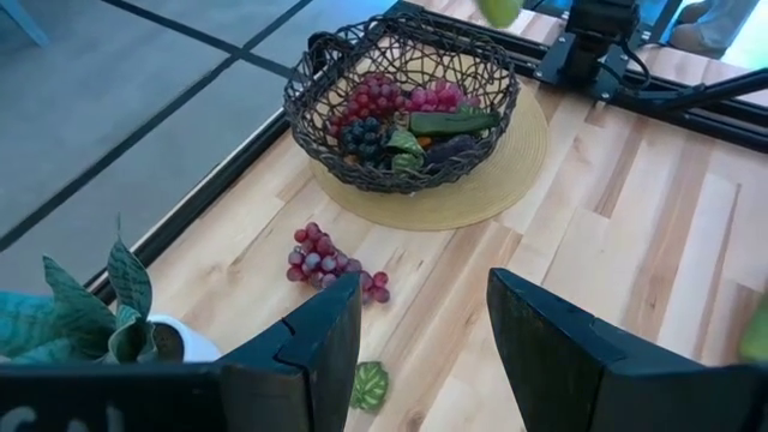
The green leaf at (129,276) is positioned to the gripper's left.
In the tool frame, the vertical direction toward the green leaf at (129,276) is down.
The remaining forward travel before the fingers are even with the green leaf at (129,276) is 18.5 centimetres.
